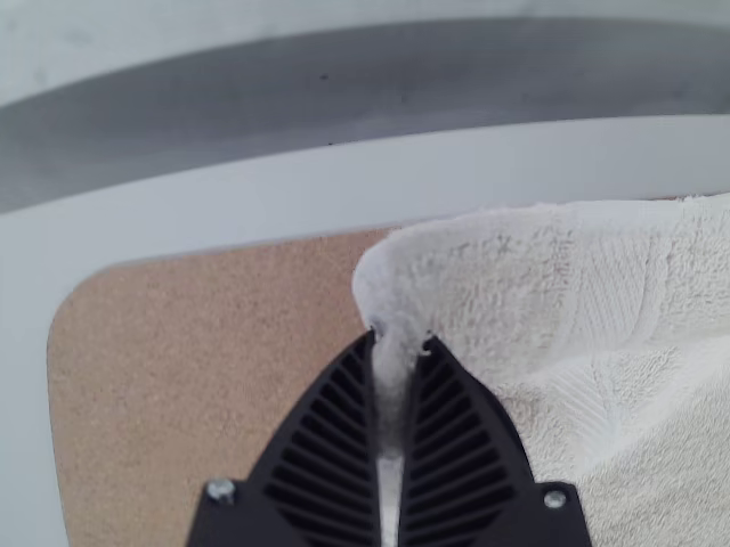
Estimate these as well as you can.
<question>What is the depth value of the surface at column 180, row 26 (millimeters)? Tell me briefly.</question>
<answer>About 525 millimeters from the camera.</answer>
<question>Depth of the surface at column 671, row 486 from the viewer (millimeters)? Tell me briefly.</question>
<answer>About 187 millimeters.</answer>
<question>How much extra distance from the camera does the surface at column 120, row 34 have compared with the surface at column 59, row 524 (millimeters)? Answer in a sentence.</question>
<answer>I'd say 282 millimeters.</answer>
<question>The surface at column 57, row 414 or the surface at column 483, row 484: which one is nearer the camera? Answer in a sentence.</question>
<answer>The surface at column 483, row 484 is in front.</answer>
